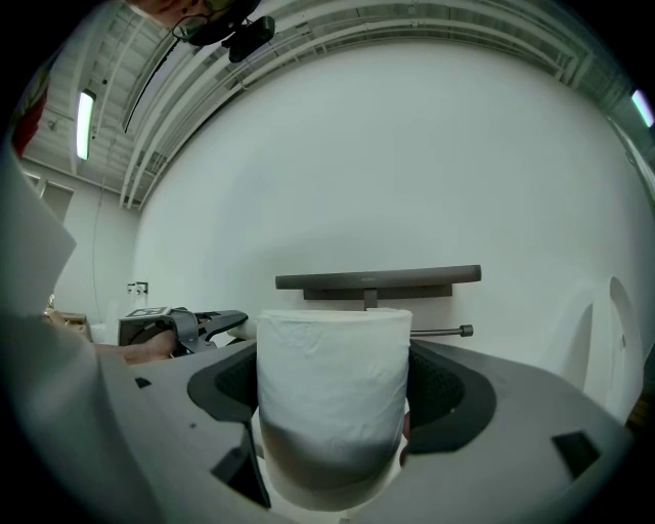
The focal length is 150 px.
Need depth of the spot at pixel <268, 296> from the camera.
roughly 34.9 centimetres
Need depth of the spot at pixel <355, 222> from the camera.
roughly 30.1 centimetres
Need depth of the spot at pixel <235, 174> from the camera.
roughly 47.1 centimetres
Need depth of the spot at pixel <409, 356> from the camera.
roughly 8.1 centimetres
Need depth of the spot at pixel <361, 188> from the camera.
roughly 30.5 centimetres
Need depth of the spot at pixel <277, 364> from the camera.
roughly 7.3 centimetres
